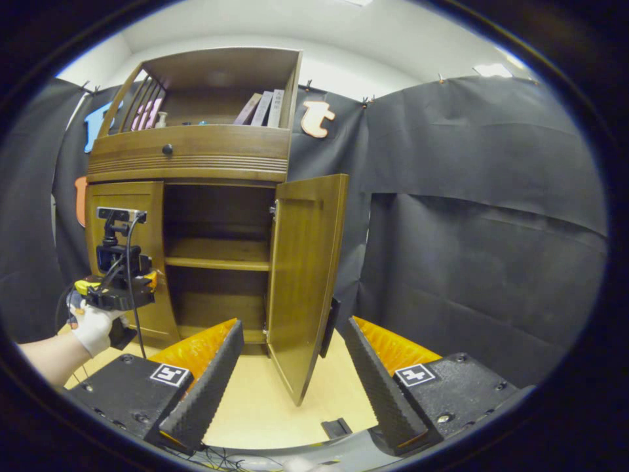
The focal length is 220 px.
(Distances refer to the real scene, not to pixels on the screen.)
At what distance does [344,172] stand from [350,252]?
52.0cm

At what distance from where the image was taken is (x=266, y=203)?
0.813 meters

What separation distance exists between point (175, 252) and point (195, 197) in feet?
1.040

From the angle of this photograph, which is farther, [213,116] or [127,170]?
[213,116]

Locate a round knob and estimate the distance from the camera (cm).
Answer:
(168,149), 34.1 cm

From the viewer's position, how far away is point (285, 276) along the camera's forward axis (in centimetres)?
39.4

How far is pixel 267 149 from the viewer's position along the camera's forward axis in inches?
16.82

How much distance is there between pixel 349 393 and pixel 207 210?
0.879 meters

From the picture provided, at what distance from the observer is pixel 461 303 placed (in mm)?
598

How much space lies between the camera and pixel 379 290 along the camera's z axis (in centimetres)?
103.6

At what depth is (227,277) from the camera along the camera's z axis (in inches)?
31.23

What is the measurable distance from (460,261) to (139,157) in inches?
41.18

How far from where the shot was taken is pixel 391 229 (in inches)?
38.89

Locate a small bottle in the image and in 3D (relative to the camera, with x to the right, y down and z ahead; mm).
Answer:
[162, 119], at (-584, -538, 539)

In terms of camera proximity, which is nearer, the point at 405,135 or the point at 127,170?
the point at 127,170

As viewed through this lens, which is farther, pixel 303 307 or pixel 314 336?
pixel 303 307

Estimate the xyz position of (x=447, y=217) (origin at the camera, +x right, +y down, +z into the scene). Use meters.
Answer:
(0.520, -0.084, 0.696)

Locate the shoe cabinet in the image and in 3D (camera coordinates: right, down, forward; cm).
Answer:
(190, 168), at (-26.7, -17.3, 38.0)

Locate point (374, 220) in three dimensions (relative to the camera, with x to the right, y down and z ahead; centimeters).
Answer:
(33.7, -9.8, 113.7)

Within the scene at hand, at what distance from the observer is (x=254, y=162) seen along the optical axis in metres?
0.423

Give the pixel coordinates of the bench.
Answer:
(259,406)
